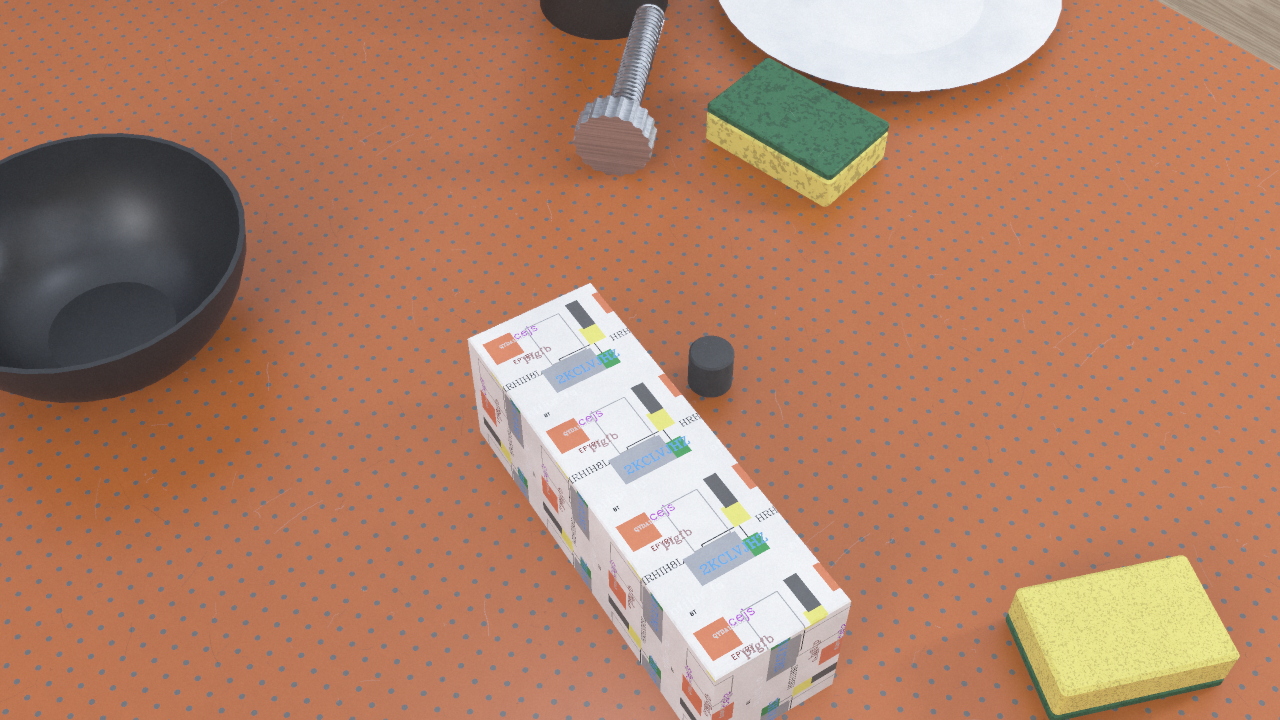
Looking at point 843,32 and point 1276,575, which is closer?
point 1276,575

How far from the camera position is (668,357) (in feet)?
2.591

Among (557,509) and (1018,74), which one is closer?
(557,509)

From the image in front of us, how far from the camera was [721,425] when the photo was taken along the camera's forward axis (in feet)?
2.495

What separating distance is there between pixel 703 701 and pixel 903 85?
46.0 cm

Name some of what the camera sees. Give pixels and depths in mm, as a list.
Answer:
- bowl (112, 263): 823 mm
- cylinder (710, 366): 754 mm

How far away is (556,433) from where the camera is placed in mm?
661

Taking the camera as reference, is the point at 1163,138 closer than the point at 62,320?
No

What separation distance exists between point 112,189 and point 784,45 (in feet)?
1.393

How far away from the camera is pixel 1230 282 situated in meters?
0.826

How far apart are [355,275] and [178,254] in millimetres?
99

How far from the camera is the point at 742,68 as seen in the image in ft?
3.100

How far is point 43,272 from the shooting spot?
810mm

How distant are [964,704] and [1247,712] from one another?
12.8 centimetres

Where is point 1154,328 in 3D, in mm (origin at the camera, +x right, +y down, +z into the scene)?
(286, -18, 804)

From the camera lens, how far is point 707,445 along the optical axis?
657 mm

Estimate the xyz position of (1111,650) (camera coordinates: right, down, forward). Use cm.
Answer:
(21.1, 13.0, 64.7)

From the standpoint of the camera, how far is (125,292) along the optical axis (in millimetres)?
813
